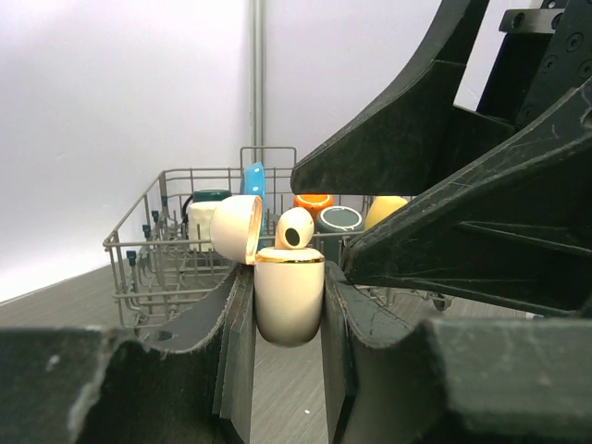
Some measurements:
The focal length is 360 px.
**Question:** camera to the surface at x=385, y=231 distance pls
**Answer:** It's 107 mm away.

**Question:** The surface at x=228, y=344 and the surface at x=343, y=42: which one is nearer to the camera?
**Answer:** I'd say the surface at x=228, y=344.

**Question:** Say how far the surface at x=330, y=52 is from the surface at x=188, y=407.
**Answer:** Close to 902 mm.

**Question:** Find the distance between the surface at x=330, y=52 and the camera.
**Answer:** It's 844 mm away.

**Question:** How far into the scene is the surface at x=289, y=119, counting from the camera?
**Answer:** Approximately 960 mm.

